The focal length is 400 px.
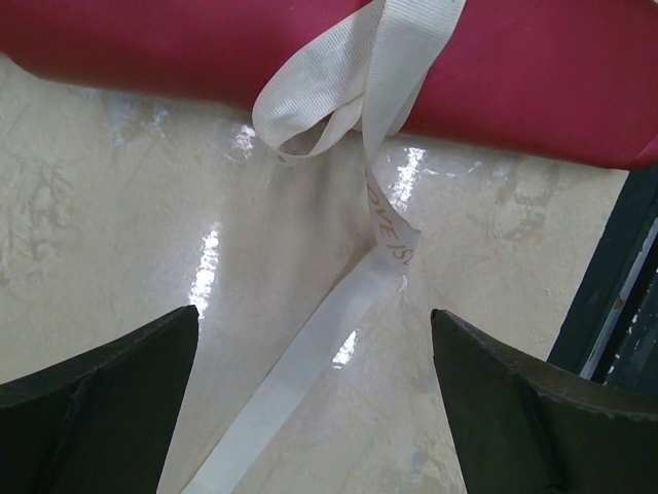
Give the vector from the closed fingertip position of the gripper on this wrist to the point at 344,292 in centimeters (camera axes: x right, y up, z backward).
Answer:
(1.3, 0.1, -7.5)

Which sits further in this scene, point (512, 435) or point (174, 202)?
point (174, 202)

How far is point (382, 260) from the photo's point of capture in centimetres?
22.1

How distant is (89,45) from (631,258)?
28.9 cm

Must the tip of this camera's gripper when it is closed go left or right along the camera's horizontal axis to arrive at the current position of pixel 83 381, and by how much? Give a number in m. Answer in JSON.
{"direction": "left", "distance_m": 0.043}

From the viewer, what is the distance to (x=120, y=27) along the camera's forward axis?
127mm

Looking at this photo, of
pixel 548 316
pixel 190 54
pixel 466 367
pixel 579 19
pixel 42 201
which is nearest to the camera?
pixel 466 367

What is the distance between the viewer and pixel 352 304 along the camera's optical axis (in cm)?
22.5

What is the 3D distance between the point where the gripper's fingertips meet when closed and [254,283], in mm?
78

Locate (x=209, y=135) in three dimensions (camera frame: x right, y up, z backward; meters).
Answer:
(-0.063, 0.058, -0.200)

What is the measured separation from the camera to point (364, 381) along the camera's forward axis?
0.236 m

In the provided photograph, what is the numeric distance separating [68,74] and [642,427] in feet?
0.612

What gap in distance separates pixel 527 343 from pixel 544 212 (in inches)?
3.12

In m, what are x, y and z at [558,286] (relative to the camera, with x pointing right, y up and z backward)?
(0.132, -0.021, -0.235)

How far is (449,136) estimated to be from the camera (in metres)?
0.178

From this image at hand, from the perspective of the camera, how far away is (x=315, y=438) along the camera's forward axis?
24.0 cm

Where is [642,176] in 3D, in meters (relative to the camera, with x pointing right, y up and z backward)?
(0.176, 0.042, -0.227)

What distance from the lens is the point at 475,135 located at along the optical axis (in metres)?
0.176

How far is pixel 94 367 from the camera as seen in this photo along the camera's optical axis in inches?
3.45

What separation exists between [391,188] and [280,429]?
15.4 centimetres

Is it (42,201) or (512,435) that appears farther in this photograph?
(42,201)

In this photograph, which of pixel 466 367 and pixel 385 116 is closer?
pixel 466 367

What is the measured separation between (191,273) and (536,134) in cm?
18.1

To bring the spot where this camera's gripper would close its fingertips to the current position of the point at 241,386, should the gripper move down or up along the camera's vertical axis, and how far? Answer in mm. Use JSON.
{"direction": "down", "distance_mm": 53}

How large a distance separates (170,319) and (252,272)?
91 mm

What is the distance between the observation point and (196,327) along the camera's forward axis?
14.9 cm

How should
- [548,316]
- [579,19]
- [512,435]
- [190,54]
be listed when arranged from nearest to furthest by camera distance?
1. [512,435]
2. [190,54]
3. [579,19]
4. [548,316]
